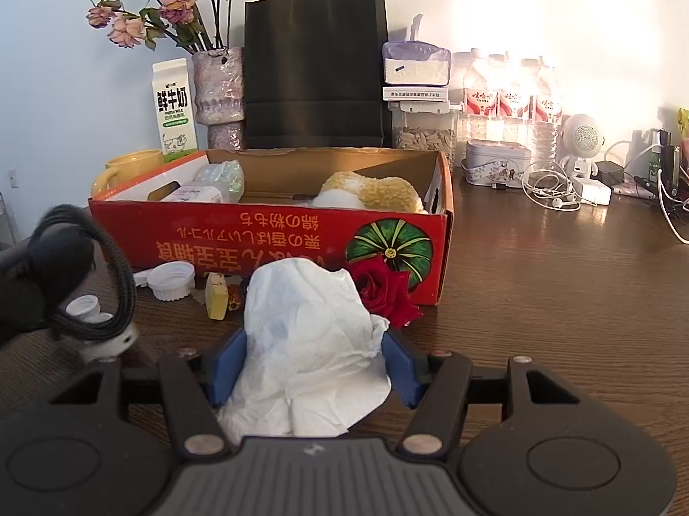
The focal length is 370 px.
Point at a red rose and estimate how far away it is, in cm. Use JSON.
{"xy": [382, 288], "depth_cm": 21.9}
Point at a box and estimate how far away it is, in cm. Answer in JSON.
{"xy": [227, 238], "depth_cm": 27.7}
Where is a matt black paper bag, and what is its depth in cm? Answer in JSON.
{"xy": [312, 49], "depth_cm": 56.1}
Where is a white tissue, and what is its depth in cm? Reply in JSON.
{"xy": [312, 375], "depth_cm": 12.3}
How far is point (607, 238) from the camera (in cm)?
33.7
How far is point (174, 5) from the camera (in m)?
0.497
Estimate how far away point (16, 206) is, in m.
1.289
